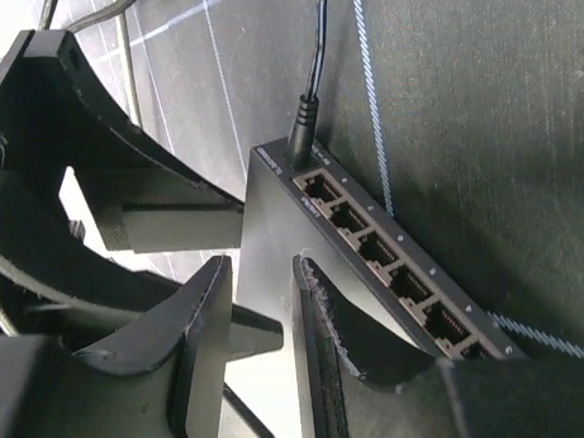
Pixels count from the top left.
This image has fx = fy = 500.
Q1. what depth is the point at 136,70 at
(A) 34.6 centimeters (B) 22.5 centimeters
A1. A

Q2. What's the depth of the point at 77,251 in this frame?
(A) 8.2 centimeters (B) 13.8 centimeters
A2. B

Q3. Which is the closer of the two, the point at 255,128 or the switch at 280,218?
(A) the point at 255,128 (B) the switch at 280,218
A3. B

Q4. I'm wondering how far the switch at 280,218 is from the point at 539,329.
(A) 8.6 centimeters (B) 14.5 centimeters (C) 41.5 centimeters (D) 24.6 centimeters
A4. A

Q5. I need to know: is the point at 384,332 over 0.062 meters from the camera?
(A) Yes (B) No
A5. A

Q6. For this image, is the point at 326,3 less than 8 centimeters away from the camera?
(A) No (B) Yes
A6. A

